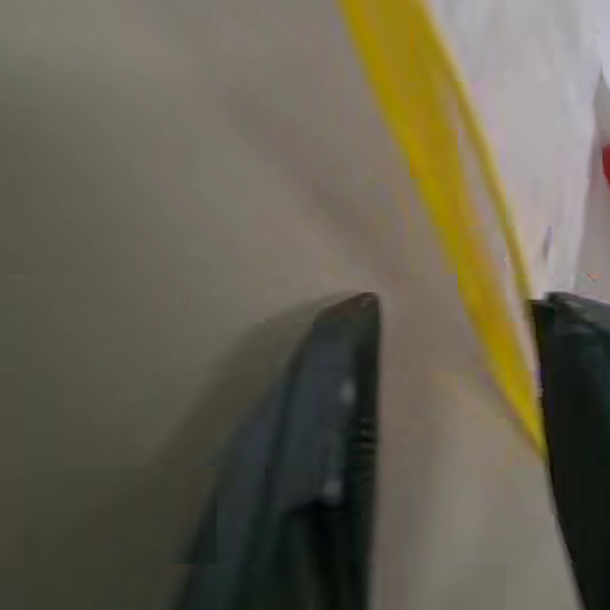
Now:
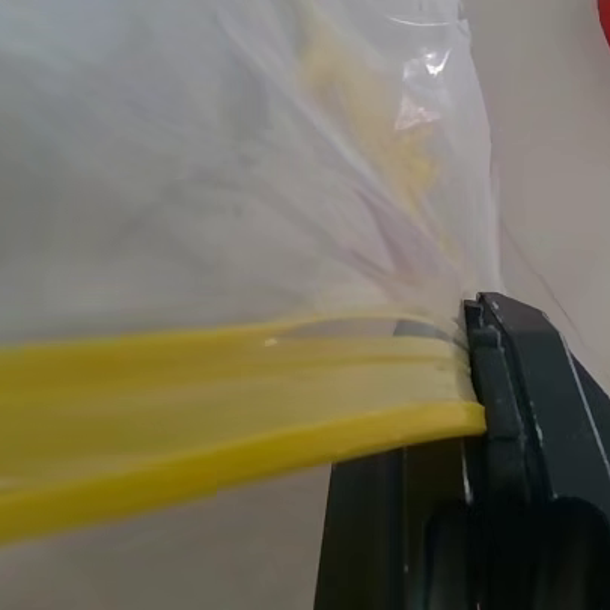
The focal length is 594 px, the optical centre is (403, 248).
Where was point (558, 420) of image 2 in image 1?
on the gripper
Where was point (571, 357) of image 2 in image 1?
on the gripper
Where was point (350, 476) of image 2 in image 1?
on the gripper
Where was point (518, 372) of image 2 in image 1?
on the gripper
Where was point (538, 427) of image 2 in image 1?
on the gripper
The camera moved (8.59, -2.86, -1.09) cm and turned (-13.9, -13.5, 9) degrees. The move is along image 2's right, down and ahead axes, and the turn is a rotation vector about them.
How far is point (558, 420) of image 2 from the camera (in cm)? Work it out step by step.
In image 1: it moves with the camera, so can't triangulate
Depth by eye ≈ 6.3 cm
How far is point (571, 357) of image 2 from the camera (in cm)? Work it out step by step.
In image 1: it moves with the camera, so can't triangulate
Depth by eye ≈ 7.1 cm
